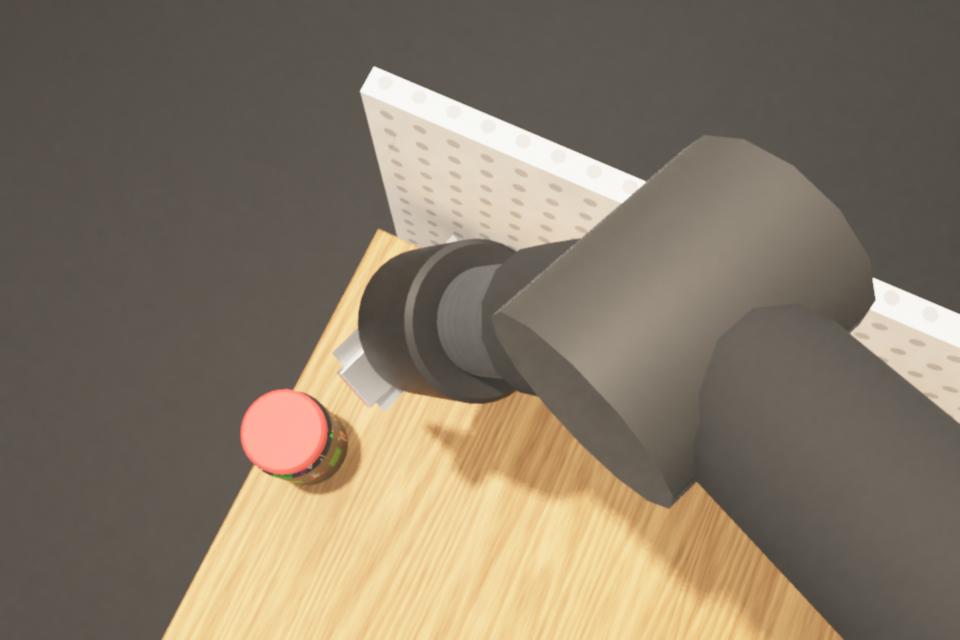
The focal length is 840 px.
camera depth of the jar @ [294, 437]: 56.2 cm
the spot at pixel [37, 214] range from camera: 140.5 cm
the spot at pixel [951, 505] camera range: 18.4 cm
